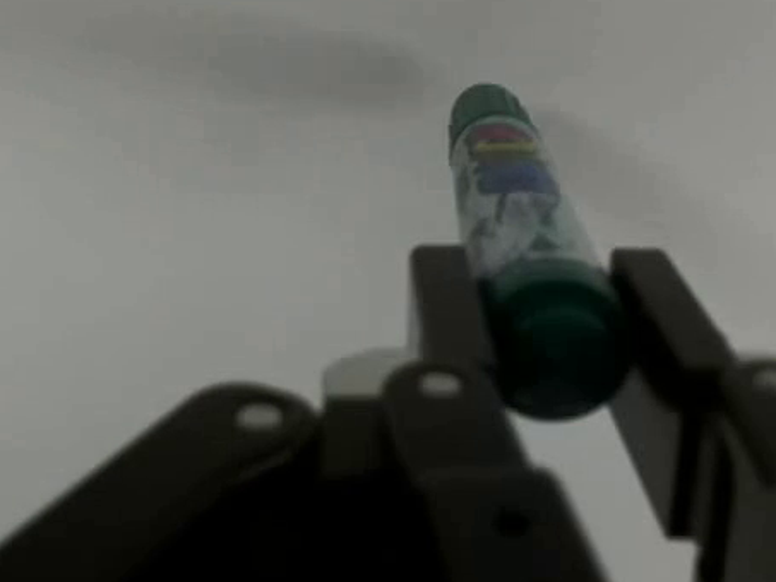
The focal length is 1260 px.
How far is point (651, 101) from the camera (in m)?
0.281
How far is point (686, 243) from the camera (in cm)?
29.6
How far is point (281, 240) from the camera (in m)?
0.301
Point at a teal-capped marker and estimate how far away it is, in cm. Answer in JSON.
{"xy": [538, 267], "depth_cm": 15.7}
